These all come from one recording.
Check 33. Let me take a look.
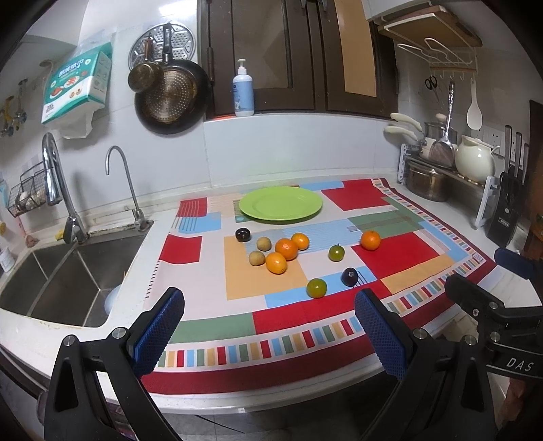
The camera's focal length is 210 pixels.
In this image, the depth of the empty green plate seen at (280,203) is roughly 57 cm.
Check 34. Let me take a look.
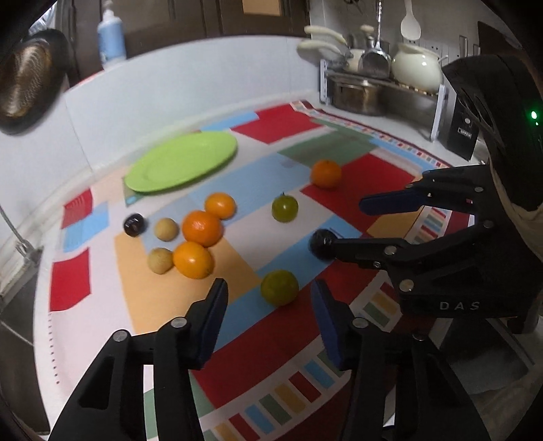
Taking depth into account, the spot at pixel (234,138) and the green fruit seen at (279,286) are 31 cm apart.
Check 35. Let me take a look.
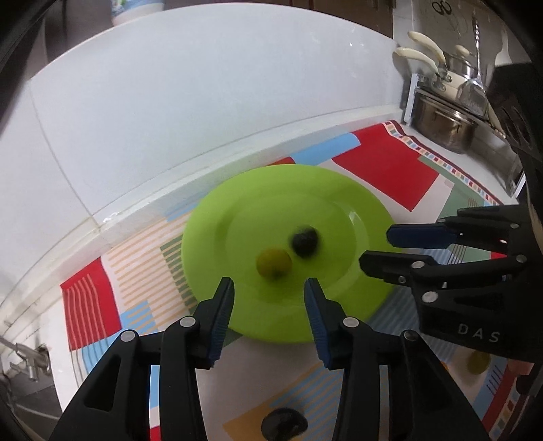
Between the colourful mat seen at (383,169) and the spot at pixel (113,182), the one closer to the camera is the spot at pixel (113,182).
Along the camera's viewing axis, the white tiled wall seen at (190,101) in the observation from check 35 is 18 cm out.
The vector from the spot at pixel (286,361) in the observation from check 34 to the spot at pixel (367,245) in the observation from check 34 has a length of 10 cm.
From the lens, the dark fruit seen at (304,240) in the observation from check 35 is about 19 cm away.
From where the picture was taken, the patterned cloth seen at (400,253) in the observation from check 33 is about 35 cm away.
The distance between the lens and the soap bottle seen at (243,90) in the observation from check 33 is 50 cm.
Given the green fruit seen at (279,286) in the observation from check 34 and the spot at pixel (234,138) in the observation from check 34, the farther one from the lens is the spot at pixel (234,138) in the observation from check 34.
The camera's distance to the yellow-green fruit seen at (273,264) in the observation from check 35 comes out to 17 cm.
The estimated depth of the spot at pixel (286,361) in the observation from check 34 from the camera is 13 cm.
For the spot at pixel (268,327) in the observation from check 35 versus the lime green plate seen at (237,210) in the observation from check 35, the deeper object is the lime green plate seen at (237,210) in the observation from check 35.
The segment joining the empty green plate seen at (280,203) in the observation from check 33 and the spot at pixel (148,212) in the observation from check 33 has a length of 42 cm.
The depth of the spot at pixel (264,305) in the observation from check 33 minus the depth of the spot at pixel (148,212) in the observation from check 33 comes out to -31 cm.
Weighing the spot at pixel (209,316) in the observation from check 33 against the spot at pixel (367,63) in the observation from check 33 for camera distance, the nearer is the spot at pixel (209,316) in the observation from check 33.
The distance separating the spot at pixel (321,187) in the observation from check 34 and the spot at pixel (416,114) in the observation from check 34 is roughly 62 cm.
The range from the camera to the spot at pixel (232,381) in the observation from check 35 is 13 cm.
